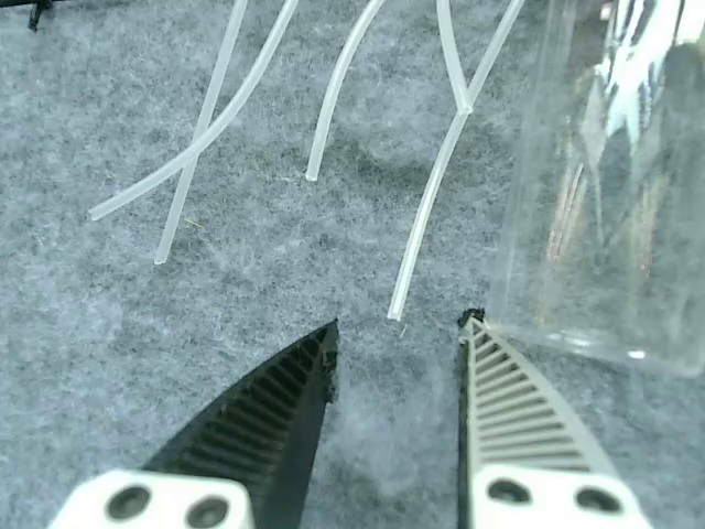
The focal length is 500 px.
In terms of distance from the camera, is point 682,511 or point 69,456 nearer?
point 682,511

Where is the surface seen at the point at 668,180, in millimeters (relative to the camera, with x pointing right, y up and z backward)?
(79, 21, -125)

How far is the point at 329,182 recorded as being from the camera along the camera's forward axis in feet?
0.46

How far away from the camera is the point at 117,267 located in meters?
0.15

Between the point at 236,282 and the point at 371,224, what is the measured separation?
4.2 cm

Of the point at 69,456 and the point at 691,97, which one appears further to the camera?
the point at 69,456

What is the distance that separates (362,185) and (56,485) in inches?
4.97

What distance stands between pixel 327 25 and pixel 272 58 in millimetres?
18

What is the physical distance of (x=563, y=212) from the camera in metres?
0.13

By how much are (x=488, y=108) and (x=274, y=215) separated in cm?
6.5

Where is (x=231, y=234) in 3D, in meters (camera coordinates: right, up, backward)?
(-0.034, 0.008, -0.143)

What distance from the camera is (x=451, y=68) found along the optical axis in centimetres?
13.5

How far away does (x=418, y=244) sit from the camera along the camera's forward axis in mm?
135

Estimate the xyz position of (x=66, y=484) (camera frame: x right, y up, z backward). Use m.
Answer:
(-0.084, -0.065, -0.147)

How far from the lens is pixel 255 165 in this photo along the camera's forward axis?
14.3 centimetres

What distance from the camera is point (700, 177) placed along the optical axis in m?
0.12

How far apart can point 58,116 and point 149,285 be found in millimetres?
61

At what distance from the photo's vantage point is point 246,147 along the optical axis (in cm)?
14.3

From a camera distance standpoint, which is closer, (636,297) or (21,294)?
(636,297)

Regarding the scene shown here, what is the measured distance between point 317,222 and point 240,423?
6.2 centimetres

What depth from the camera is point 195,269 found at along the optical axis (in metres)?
0.14
